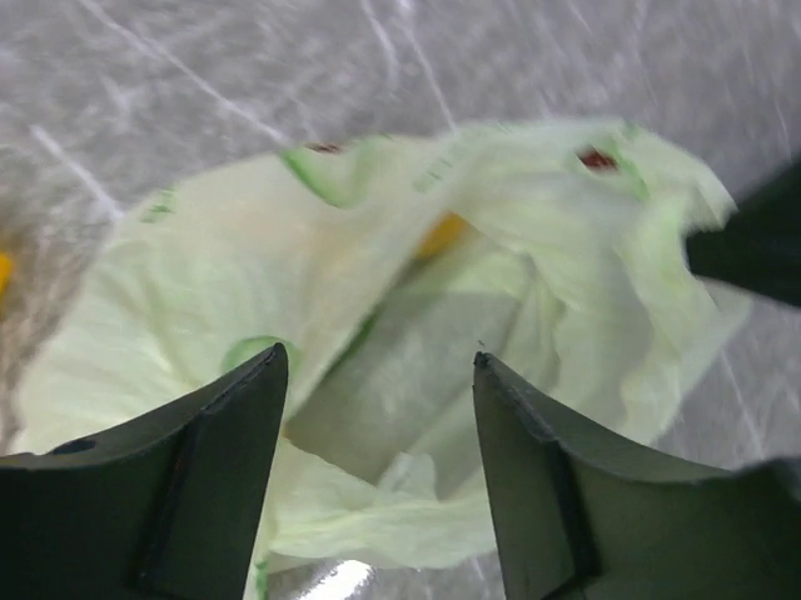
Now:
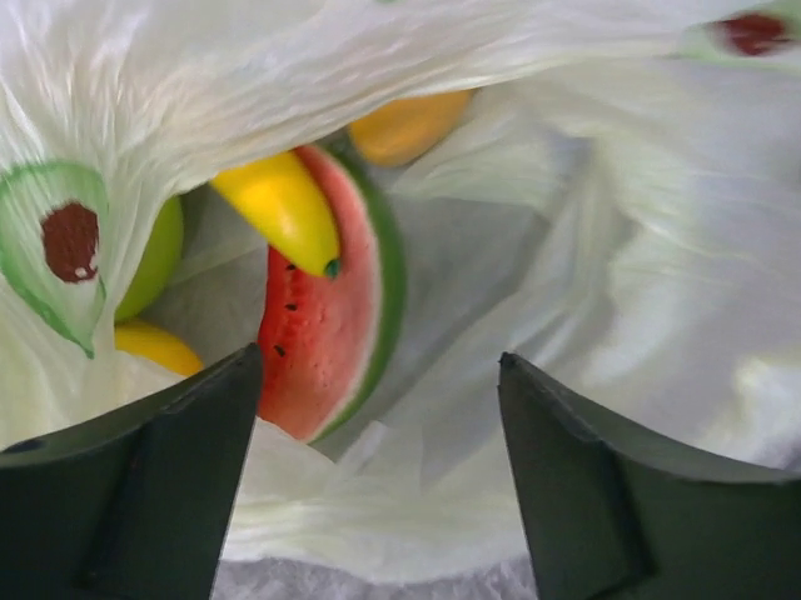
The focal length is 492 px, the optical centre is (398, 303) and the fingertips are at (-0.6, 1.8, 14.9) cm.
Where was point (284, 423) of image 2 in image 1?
[343, 464]
